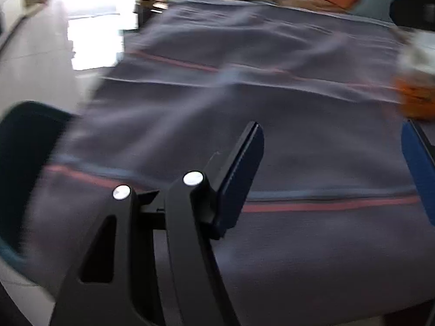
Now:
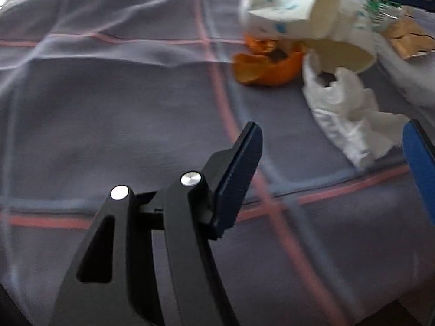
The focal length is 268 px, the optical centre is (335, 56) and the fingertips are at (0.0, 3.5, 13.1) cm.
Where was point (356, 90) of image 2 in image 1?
out of view
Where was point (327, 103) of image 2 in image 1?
out of view
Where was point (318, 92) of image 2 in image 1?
out of view
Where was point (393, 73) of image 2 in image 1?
out of view
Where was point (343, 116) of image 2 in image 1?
out of view
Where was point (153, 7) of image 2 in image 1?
[320, 55]
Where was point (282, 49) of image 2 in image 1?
[428, 94]
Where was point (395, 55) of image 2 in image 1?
out of view
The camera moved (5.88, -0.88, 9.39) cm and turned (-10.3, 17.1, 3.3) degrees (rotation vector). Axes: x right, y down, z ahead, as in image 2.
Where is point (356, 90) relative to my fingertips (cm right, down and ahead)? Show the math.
In image 1: out of view, so can't triangulate
Depth by eye ≈ 16.4 cm
Right of the camera = (x − centre x) × depth ÷ focal length = (356 − 335) × 16.4 ÷ 268 = 1.3 cm
Down from the camera = (y − centre y) × depth ÷ focal length = (90 − 56) × 16.4 ÷ 268 = 2.1 cm
From the fingertips = (right, down, depth) − fingertips = (1.3, 2.1, 16.4) − (0.0, 3.5, 13.1) = (1.3, -1.4, 3.3) cm
Between the fingers? no
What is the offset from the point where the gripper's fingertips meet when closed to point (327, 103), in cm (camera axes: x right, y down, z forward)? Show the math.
In image 1: out of view, so can't triangulate
Depth by eye ≈ 16.2 cm
Right of the camera = (x − centre x) × depth ÷ focal length = (327 − 335) × 16.2 ÷ 268 = -0.5 cm
Down from the camera = (y − centre y) × depth ÷ focal length = (103 − 56) × 16.2 ÷ 268 = 2.8 cm
From the fingertips = (right, down, depth) − fingertips = (-0.5, 2.8, 16.2) − (0.0, 3.5, 13.1) = (-0.5, -0.7, 3.1) cm
Between the fingers? no
